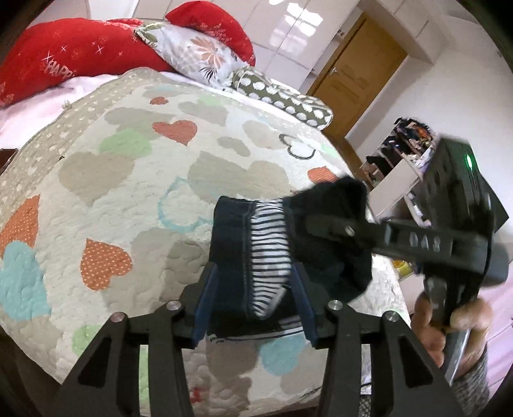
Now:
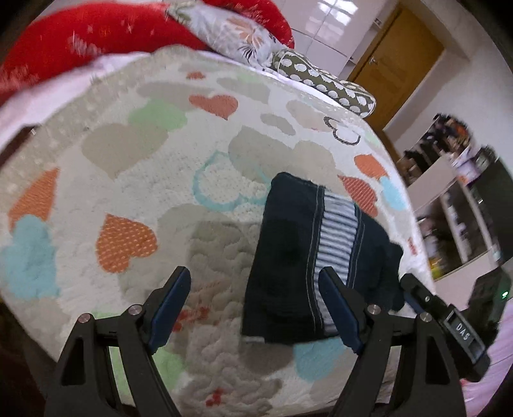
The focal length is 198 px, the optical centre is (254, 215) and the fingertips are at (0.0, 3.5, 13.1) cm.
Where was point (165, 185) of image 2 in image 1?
[135, 211]
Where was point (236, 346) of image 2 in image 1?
[206, 347]
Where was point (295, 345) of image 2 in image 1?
[258, 342]
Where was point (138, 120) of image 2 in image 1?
[107, 149]
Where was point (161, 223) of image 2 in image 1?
[133, 245]
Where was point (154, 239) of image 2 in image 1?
[129, 260]
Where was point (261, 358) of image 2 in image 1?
[229, 356]
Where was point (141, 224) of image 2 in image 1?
[116, 247]
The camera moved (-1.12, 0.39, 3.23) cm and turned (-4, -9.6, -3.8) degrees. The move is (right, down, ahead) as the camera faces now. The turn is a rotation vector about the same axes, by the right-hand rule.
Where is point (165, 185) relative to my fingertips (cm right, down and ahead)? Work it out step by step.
Match in image 1: (135, 211)
Lens distortion: too large to triangulate
Depth ≈ 18.9 cm
Right of the camera ≈ -9.2 cm
Down from the camera ≈ -3.1 cm
Offset = (right, down, depth) - fingertips = (-9.2, -3.1, 18.9) - (0.0, 3.5, 13.1) = (-9.2, -6.6, 5.8) cm
Between the fingers? no
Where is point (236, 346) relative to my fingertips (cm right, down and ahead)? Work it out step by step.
Match in image 1: (206, 347)
Lens distortion: too large to triangulate
Depth ≈ 13.5 cm
Right of the camera ≈ -1.5 cm
Down from the camera ≈ 10.7 cm
Offset = (right, down, depth) - fingertips = (-1.5, 10.7, 13.5) - (0.0, 3.5, 13.1) = (-1.5, 7.2, 0.4) cm
Between the fingers? no
